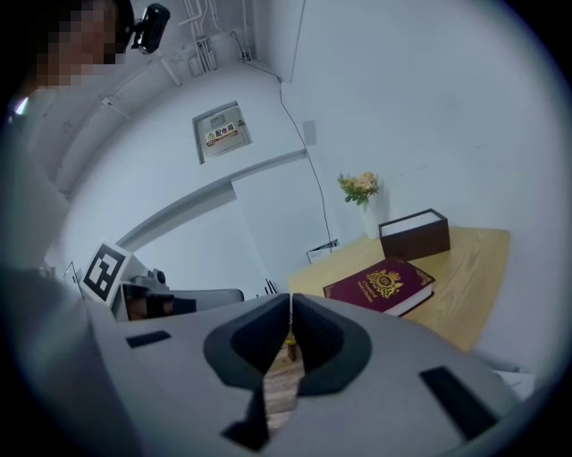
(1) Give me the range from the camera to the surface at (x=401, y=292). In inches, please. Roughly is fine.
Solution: 8 inches
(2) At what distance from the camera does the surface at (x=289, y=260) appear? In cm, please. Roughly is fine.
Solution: 104 centimeters
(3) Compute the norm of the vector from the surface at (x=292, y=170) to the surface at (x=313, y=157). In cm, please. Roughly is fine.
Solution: 21 centimeters
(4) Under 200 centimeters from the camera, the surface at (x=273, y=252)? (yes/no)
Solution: yes
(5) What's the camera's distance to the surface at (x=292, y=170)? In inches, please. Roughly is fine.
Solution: 41 inches
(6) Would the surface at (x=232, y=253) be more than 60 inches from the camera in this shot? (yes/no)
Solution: no
